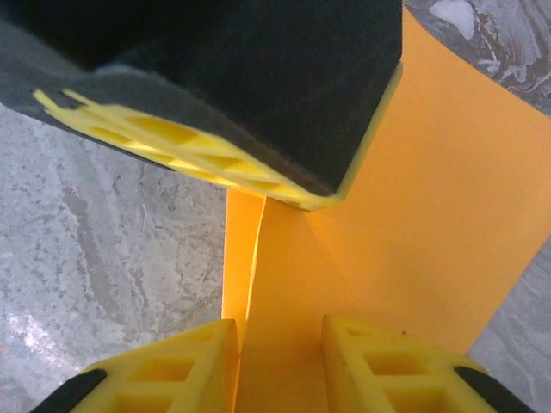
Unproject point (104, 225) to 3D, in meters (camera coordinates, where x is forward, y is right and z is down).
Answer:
(0.106, -0.054, 0.006)

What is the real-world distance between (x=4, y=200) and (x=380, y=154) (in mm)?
125

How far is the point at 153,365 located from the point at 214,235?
0.045 metres

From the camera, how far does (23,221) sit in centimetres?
10.4

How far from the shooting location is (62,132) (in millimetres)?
113

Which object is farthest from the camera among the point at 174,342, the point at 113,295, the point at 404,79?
the point at 404,79

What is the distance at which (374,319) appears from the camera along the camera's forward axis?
0.103 meters

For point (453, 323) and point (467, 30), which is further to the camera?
point (467, 30)

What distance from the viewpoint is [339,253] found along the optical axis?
10.7 centimetres

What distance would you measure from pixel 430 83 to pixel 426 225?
0.058 meters

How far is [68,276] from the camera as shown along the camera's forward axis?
10.1 cm

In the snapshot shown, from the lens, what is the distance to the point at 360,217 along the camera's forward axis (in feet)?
0.367

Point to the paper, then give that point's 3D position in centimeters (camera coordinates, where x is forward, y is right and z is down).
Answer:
(430,215), at (11.5, 5.3, 0.3)

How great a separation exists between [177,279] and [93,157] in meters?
0.050

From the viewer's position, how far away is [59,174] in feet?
0.358

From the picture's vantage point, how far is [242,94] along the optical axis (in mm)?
34

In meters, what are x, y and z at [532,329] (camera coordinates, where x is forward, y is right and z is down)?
(0.109, 0.084, 0.040)

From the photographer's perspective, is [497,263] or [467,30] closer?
[497,263]
